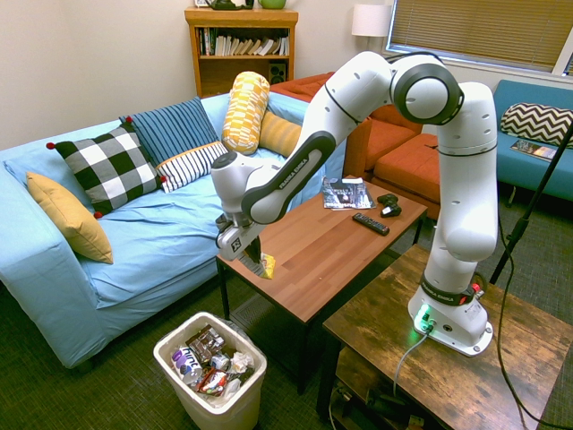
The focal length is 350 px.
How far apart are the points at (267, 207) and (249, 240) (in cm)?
22.4
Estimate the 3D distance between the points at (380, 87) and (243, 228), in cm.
47.3
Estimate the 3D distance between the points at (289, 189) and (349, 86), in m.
0.233
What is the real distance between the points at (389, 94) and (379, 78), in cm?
5.9
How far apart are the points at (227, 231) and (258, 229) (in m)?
0.107
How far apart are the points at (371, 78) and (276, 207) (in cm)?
31.5
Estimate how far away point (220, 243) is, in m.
0.886
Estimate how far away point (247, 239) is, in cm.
94.8
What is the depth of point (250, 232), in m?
0.950
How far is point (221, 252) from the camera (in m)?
0.906
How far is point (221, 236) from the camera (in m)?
0.882
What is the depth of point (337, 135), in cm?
71.8
